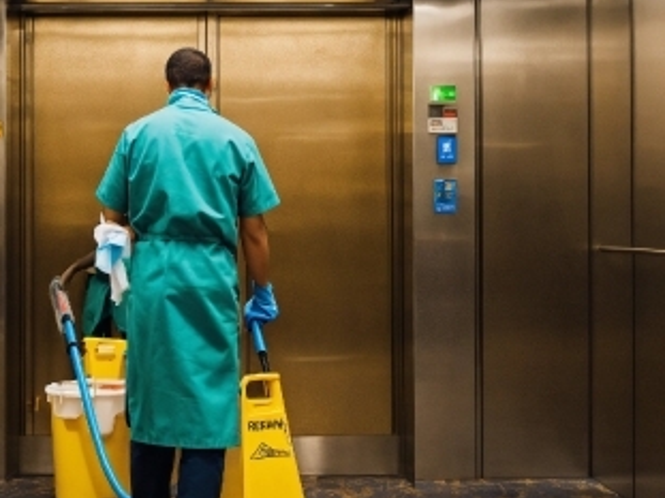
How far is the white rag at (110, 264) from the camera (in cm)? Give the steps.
Endpoints: (112, 221), (114, 303)
True size ≈ 26.1 cm
Size in the image = sqrt((114 - 112)^2 + (303 - 221)^2) = 82 px
Focal length ≈ 1080 px
Distance from the camera = focal length * true size / size in the image = 1080 * 26.1 / 82 = 343.8 cm
